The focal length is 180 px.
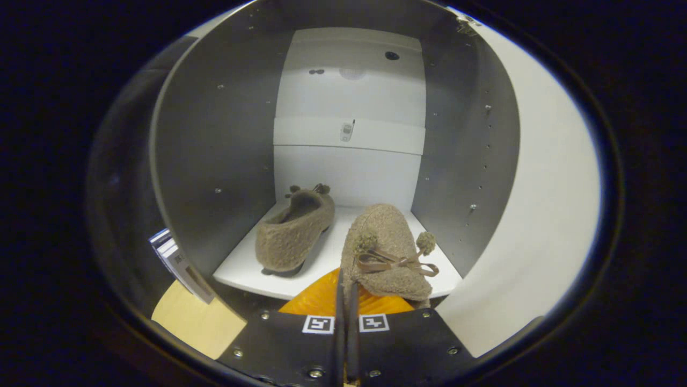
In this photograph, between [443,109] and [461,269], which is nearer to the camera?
[461,269]

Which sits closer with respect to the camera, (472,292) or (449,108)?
(472,292)

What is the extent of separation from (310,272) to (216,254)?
134 millimetres

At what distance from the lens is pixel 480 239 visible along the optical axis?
169mm

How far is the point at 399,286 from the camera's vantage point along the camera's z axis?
0.105 metres

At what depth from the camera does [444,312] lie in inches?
6.88

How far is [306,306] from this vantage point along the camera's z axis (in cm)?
8.4

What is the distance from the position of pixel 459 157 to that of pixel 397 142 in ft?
0.529

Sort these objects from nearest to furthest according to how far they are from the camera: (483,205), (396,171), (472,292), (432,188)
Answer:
(472,292) → (483,205) → (432,188) → (396,171)

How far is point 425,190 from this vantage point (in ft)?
1.151

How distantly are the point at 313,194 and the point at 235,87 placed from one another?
0.233 m

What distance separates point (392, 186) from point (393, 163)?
0.199ft

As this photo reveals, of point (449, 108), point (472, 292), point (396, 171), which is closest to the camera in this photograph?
point (472, 292)

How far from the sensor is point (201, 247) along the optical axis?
0.485ft

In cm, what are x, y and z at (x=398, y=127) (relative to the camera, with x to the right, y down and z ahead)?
(11.1, -18.4, 34.4)

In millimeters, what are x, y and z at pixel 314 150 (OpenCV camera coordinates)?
(-72, -125, 362)

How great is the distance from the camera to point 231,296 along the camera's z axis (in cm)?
19.1

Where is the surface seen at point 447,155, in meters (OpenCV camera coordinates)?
(0.173, -0.091, 0.262)

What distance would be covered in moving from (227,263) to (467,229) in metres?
0.338

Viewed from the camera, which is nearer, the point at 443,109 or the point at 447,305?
the point at 447,305

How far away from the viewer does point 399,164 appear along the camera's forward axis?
0.378 m

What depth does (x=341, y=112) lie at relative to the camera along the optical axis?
1.090 ft

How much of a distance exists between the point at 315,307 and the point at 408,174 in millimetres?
371
